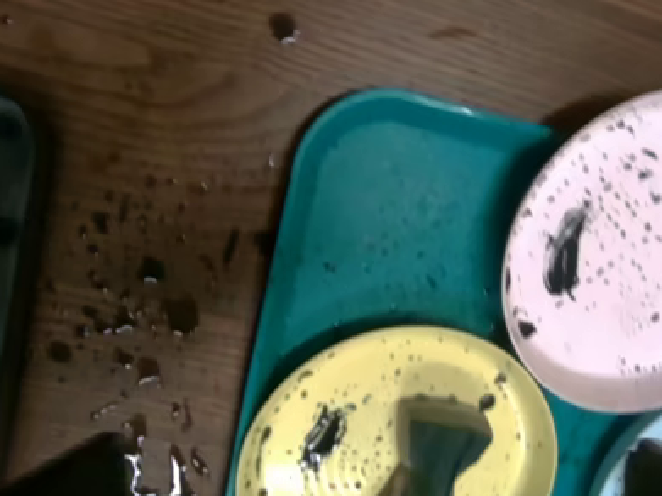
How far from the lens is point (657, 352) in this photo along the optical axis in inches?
12.75

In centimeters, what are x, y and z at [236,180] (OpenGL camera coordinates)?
(-4.7, 3.4, -28.7)

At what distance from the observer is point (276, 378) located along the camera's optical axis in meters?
0.305

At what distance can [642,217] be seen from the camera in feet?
0.975

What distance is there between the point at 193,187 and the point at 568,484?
0.979 ft

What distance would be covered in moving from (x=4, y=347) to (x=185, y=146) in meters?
0.133

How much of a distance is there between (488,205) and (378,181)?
6.4 cm

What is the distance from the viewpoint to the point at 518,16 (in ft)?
0.941

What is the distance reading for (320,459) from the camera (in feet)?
1.038

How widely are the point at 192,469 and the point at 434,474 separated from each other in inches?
5.37

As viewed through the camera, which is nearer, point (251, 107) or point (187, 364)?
point (251, 107)

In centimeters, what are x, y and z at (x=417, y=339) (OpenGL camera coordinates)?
(4.9, -5.2, -30.8)

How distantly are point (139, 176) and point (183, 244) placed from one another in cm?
3.9

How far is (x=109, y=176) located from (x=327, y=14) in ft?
0.439

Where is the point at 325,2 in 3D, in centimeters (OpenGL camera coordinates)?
(-0.2, 12.1, -27.5)

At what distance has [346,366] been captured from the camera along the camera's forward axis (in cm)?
30.7

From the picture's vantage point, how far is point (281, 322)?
0.298m

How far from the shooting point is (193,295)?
0.295 metres

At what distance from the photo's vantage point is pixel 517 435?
32.8cm

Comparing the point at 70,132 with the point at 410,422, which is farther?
the point at 410,422

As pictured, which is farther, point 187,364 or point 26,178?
point 187,364
